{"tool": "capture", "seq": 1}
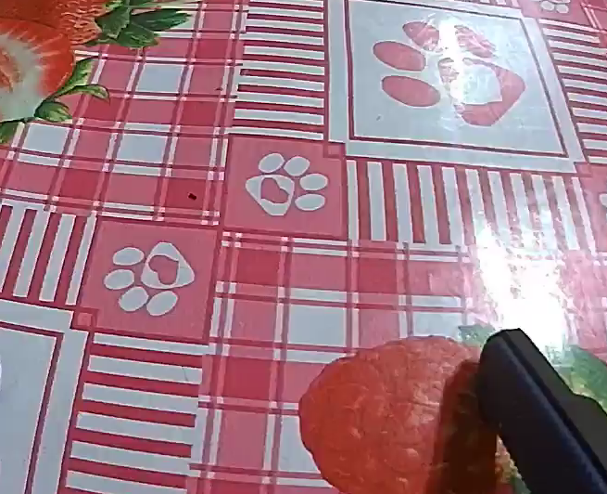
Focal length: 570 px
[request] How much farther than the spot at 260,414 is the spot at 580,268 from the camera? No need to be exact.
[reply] Approx. 2 cm.
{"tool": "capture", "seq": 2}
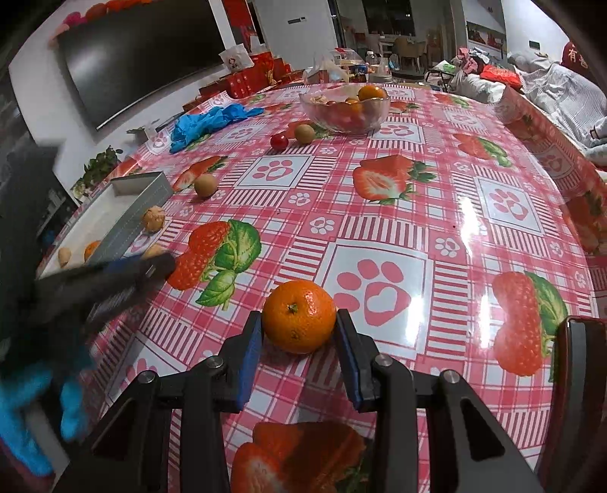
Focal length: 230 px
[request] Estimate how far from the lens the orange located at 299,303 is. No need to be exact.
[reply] Approx. 11 cm.
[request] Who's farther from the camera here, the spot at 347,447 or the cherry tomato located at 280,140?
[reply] The cherry tomato located at 280,140.
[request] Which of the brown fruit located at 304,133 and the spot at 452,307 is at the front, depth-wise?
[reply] The spot at 452,307.
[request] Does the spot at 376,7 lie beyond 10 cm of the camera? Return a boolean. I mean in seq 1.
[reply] True
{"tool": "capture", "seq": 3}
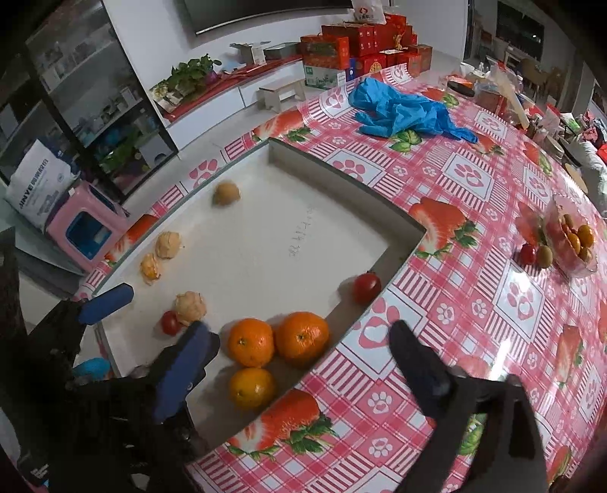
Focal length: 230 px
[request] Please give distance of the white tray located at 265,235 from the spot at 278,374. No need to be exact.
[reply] Approx. 13 cm.
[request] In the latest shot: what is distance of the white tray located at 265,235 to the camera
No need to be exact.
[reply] Approx. 23 cm.
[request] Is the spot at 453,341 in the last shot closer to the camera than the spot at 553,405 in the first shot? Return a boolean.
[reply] False
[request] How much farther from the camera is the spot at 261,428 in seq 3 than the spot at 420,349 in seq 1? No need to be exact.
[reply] 3 cm.
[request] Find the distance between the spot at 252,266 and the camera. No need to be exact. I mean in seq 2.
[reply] Approx. 17 cm.
